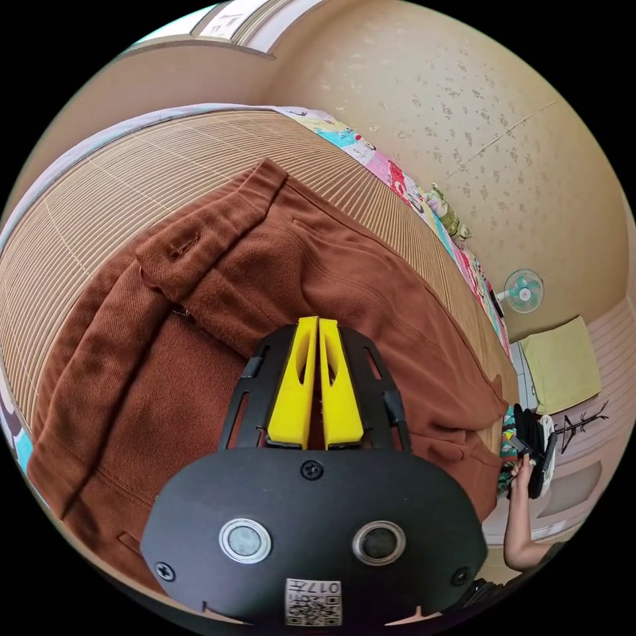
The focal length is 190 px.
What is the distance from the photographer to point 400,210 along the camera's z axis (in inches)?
20.12

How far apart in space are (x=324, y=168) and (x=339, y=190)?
0.09 meters

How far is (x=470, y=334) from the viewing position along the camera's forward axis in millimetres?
507

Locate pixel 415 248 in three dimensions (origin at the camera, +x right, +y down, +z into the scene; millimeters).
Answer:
(254, -203, 436)

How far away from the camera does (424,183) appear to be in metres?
1.07

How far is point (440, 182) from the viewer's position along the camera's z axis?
3.296 feet

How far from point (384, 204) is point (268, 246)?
476 mm

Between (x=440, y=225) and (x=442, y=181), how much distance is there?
476 mm

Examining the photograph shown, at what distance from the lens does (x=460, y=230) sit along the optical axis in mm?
1065

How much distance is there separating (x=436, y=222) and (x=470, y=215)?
0.63m

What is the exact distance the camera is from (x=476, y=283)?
97.8 cm

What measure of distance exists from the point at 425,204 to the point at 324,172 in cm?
100.3

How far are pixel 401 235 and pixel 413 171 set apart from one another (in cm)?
124.1

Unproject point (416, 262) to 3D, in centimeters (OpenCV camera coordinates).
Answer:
(23.1, -15.0, 40.1)

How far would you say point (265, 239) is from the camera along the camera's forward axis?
14.3 centimetres

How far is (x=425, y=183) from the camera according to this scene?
1061mm

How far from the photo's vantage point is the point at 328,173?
34.7 centimetres

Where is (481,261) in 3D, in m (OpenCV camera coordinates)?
(1.543, -0.610, 1.326)
